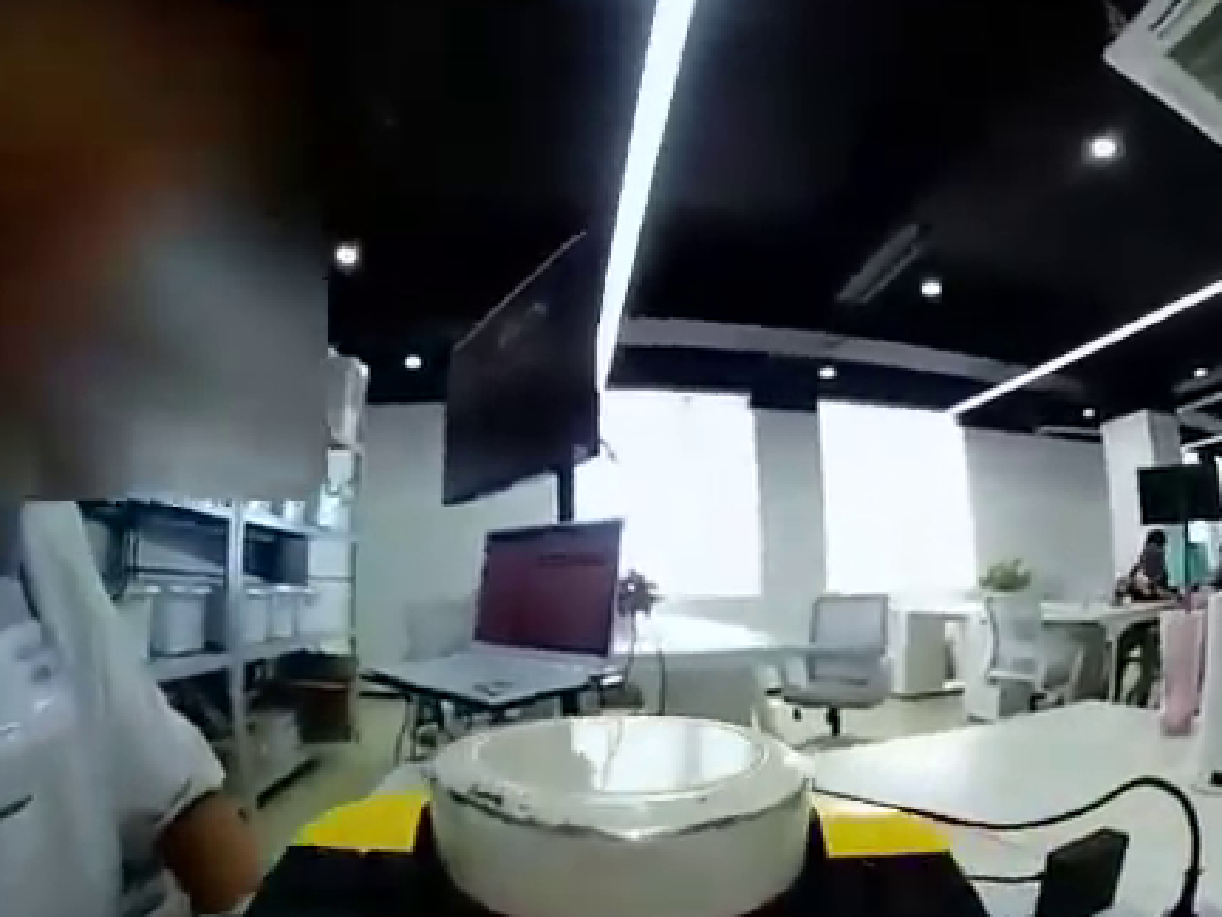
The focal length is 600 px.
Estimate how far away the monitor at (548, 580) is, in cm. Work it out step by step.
Actual size ≈ 21.6 cm
Endpoints: (542, 649), (553, 525)
Size in pixels = √((553 − 542)² + (649 − 525)²) = 124 px
Depth = focal length × actual size / size in pixels = 600 × 21.6 / 124 = 104.5 cm
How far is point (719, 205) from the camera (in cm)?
280.4
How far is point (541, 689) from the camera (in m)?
0.786
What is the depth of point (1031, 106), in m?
1.553
